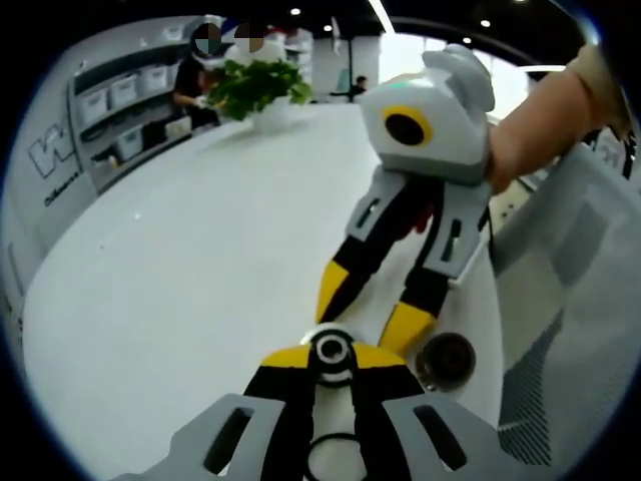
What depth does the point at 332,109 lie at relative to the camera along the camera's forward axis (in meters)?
1.079

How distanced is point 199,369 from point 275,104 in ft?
2.356

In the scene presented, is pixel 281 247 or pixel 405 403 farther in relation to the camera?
pixel 281 247

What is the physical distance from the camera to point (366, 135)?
0.552m

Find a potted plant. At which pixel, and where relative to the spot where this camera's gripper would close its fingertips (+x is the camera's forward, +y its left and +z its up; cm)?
(257, 85), offset (37.4, 21.9, 55.0)

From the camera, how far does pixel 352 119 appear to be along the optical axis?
0.778 m

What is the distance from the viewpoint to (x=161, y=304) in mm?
159

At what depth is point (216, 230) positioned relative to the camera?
24.0 centimetres

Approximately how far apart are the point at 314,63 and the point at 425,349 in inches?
198.85

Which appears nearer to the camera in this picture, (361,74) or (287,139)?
(287,139)

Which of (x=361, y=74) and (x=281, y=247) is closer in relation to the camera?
(x=281, y=247)

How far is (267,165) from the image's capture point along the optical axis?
389 mm

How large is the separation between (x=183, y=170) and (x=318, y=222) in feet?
1.494

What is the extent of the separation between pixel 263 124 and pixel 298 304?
26.21 inches

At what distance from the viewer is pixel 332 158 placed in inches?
15.73

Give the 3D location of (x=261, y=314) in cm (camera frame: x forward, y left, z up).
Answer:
(15.8, 5.3, -5.3)

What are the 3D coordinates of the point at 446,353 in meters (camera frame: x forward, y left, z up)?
(0.110, -0.076, -0.068)

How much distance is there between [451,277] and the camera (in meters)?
0.099
